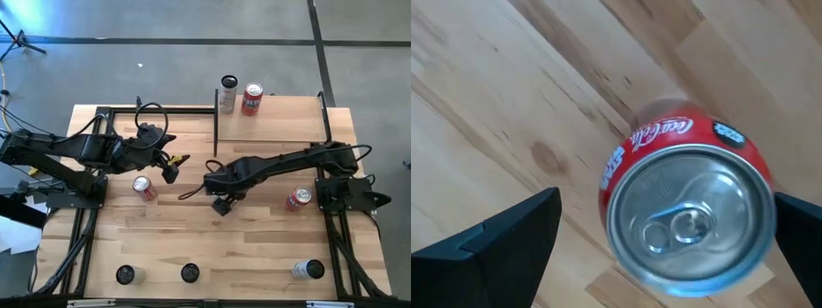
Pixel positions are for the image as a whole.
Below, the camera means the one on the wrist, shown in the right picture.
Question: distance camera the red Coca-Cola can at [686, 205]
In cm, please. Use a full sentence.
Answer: The depth of the red Coca-Cola can at [686, 205] is 8.8 cm.

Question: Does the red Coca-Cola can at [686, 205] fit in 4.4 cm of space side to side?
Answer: nope

